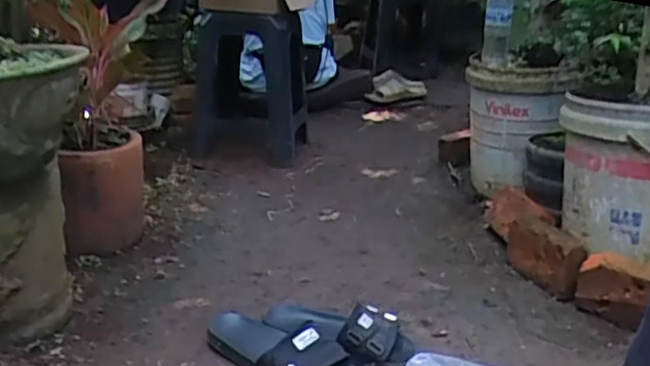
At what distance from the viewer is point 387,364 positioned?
0.965 meters

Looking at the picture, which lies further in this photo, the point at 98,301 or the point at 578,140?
the point at 578,140

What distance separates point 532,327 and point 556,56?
984mm

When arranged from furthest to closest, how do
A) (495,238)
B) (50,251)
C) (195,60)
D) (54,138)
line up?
(195,60) > (495,238) > (50,251) > (54,138)

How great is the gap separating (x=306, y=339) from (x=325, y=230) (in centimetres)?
62.4

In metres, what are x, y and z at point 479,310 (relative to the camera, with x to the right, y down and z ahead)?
(0.291, 0.241, 1.192)

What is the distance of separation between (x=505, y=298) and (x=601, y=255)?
199mm

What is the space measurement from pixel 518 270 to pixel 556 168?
1.065 ft

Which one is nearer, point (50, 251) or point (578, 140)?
point (50, 251)

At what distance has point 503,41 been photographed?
6.434ft

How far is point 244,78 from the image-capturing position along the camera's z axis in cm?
221.8

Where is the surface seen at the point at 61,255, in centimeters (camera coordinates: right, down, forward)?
(-42.0, 11.5, 100.6)

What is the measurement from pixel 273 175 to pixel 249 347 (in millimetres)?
858

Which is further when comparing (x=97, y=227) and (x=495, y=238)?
(x=495, y=238)

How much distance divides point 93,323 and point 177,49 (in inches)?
34.33

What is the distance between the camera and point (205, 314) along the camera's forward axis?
3.644ft

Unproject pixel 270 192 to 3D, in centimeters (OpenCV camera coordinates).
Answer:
(-14.3, 2.4, 166.3)

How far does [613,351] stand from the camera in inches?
40.84

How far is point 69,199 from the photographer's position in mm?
1177

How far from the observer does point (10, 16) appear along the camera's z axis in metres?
1.227

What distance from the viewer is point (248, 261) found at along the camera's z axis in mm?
1327

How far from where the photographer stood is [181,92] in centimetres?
186.0

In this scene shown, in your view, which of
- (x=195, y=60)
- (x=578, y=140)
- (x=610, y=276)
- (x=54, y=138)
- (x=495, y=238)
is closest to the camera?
(x=54, y=138)
